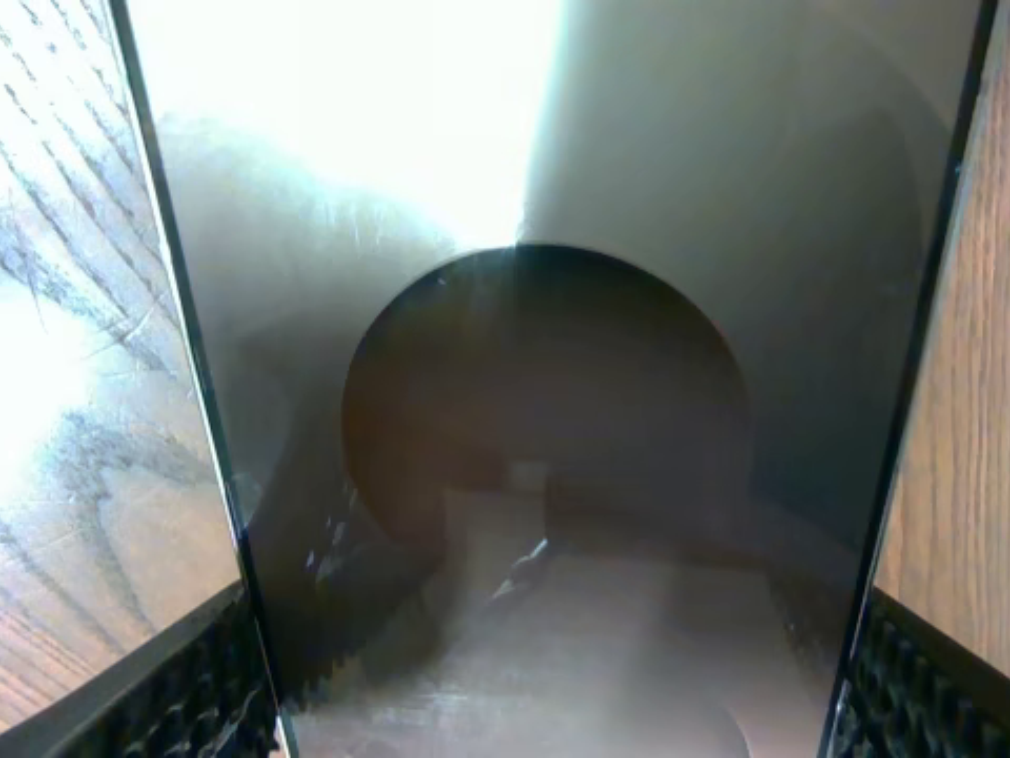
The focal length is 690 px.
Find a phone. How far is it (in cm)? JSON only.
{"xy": [556, 220], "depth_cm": 7.4}
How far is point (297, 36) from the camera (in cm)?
6.7
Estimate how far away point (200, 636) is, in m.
0.080
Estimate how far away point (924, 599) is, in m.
0.381
